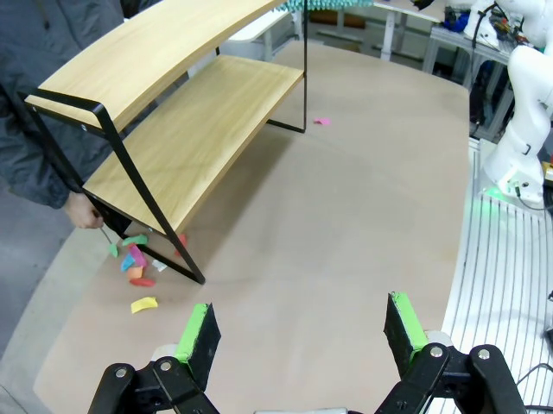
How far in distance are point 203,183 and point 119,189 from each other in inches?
5.22

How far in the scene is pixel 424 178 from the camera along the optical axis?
0.613 metres

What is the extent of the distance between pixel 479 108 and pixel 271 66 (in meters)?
2.063

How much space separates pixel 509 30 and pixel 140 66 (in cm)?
240.9

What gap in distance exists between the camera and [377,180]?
0.612 meters

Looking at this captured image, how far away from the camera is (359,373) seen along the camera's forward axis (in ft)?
1.367

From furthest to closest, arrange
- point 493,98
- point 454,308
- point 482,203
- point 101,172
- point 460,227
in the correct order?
point 493,98
point 482,203
point 454,308
point 460,227
point 101,172

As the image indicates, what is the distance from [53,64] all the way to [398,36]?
3165 millimetres

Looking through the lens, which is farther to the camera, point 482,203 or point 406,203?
point 482,203

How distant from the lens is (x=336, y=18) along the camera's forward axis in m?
2.798

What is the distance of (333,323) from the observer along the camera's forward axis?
18.23 inches

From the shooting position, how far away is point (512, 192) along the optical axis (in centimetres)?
72.5

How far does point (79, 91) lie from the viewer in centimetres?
26.8

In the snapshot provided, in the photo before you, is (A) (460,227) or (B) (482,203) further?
(B) (482,203)

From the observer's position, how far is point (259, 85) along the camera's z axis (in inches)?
21.26

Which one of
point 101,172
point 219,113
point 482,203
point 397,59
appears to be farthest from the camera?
point 397,59

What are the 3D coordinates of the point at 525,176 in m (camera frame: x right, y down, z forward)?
(0.687, -0.102, 0.681)

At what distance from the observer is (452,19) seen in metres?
1.404

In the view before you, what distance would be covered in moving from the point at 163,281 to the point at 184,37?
15.40 inches

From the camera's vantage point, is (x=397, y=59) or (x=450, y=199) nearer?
(x=450, y=199)

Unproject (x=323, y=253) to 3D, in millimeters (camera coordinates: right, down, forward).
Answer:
(75, 69, 531)

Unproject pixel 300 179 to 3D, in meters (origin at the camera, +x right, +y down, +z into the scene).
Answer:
(0.041, -0.066, 0.621)

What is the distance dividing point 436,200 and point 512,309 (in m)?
0.345
